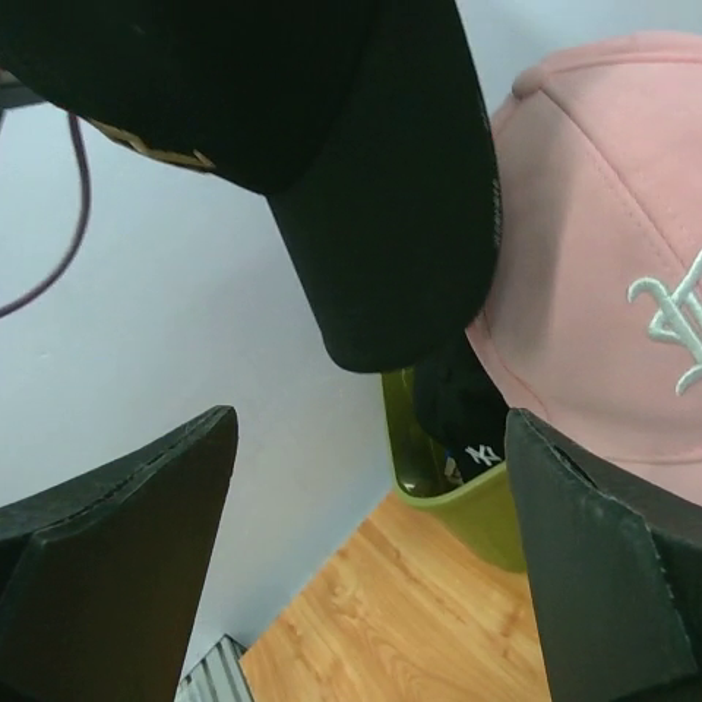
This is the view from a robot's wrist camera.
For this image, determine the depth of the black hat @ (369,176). 18.3 centimetres, roughly.
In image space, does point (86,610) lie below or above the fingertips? In the picture, point (86,610) is below the fingertips.
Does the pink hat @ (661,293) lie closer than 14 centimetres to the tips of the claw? Yes.
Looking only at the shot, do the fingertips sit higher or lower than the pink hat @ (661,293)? In the shot, the fingertips appear lower than the pink hat @ (661,293).
